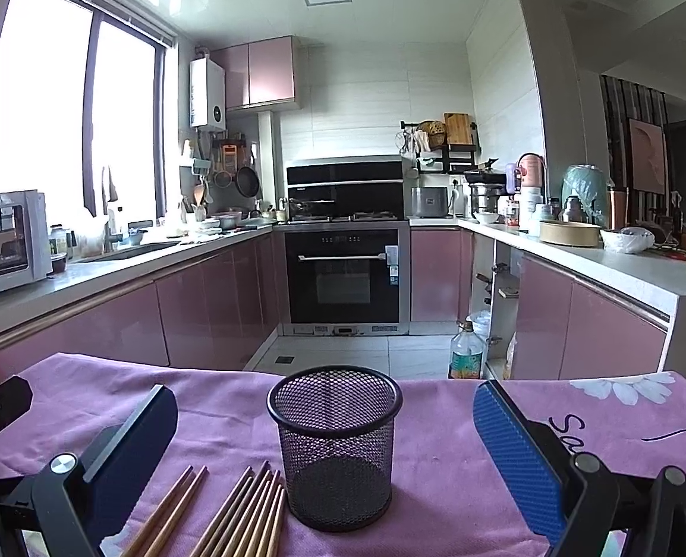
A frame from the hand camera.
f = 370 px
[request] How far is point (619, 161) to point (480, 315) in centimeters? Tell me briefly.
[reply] The segment joining point (619, 161) and point (480, 315) has a length of 227.7 centimeters.
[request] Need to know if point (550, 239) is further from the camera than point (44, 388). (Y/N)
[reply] Y
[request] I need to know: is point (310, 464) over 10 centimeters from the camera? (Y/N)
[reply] Y
